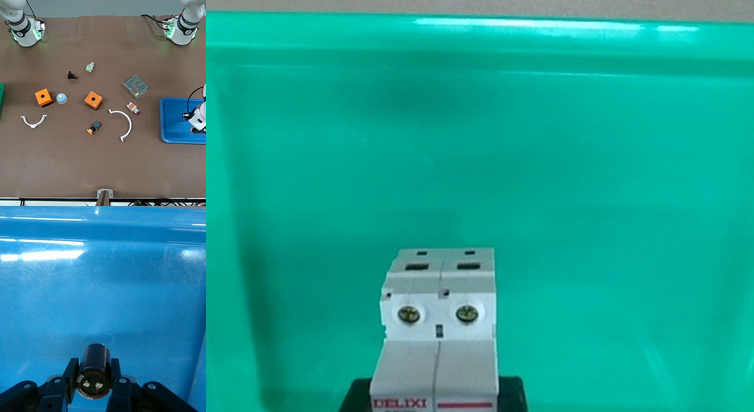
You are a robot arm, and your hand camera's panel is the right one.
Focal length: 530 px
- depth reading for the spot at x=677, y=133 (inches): 10.0
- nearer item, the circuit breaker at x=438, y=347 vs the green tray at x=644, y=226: circuit breaker
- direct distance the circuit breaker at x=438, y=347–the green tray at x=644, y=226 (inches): 6.0
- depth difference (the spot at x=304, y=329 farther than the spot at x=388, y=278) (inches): 5.0
